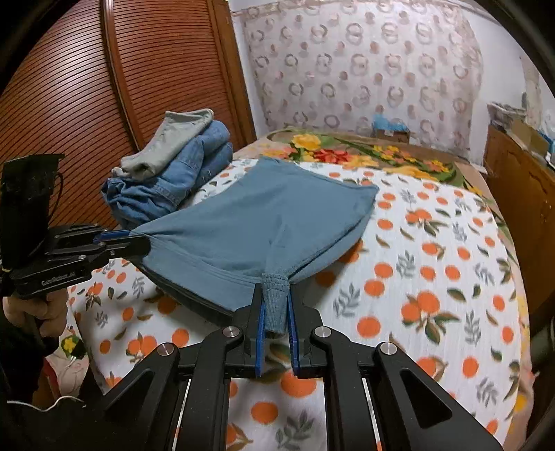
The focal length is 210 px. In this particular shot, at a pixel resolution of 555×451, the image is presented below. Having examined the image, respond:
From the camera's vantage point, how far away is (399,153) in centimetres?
99.3

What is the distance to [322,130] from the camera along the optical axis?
1877 millimetres

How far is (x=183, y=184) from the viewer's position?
337 mm

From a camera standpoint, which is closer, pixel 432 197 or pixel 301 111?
pixel 432 197

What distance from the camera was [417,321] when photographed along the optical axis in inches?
6.20

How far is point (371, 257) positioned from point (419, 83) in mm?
1931

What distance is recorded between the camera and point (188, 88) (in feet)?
2.673

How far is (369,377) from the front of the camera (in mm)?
63

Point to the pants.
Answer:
(271, 222)

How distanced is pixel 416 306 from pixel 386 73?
196.1 cm

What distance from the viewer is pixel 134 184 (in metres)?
0.317

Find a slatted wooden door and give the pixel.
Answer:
(86, 104)

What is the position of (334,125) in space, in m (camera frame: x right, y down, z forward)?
(0.554, -1.061, 1.789)

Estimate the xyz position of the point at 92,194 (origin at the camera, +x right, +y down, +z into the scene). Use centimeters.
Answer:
(-69.1, -16.7, 59.7)

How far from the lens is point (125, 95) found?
0.562 metres

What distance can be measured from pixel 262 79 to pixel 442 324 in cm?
232.0

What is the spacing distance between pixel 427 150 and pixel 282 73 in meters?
1.469

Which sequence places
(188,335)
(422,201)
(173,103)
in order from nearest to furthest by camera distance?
(188,335) → (422,201) → (173,103)

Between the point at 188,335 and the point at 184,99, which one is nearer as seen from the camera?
the point at 188,335
